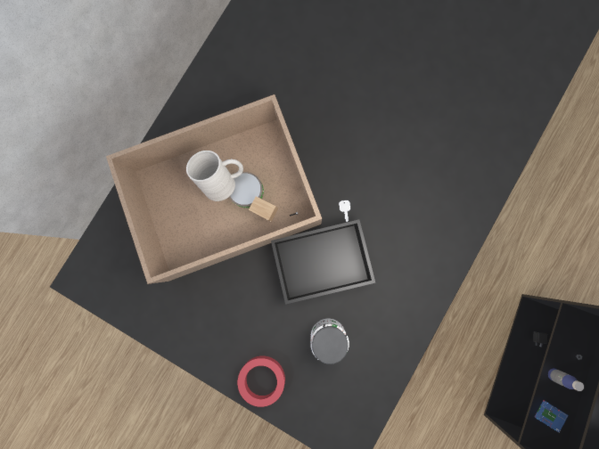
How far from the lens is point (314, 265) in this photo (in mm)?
935

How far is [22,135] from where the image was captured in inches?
41.49

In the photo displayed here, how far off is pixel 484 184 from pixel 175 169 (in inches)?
30.47

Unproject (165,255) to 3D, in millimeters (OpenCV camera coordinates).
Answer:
(-331, 76, 951)

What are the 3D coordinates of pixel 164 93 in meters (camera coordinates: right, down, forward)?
(-0.543, -0.524, 1.548)

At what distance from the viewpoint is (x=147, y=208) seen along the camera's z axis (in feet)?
3.144

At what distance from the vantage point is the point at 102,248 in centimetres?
96.1

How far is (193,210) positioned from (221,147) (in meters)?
0.174

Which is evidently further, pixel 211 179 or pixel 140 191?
pixel 140 191

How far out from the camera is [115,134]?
4.612 feet

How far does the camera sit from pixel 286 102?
3.221 feet

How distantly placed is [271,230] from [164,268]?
0.271 metres

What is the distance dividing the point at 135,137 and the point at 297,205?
91.3 centimetres

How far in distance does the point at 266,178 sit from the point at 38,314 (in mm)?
1502

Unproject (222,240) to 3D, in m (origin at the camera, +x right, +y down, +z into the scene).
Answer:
(-0.191, 0.041, 0.950)

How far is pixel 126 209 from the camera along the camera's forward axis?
0.846 m

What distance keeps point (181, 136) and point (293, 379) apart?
62.6cm

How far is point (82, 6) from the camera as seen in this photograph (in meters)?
1.010

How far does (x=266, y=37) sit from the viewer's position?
39.40 inches
